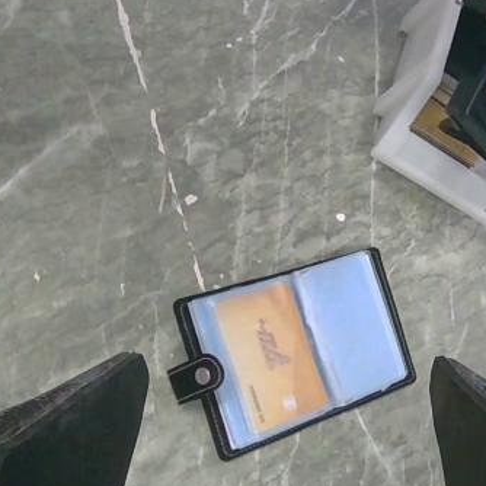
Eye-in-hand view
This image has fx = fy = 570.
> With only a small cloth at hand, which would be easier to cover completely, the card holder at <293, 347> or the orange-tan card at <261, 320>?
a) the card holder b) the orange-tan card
b
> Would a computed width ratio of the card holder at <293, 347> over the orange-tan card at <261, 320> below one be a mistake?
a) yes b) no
a
